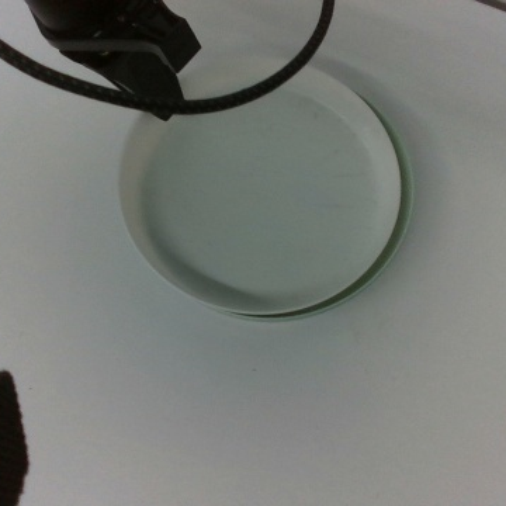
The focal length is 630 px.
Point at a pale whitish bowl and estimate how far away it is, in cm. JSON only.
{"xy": [271, 190], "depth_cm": 44.3}
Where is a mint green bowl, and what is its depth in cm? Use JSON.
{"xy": [399, 231], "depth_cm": 41.9}
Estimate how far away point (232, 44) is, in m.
0.499
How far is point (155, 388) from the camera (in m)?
0.405
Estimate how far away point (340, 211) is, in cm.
43.1
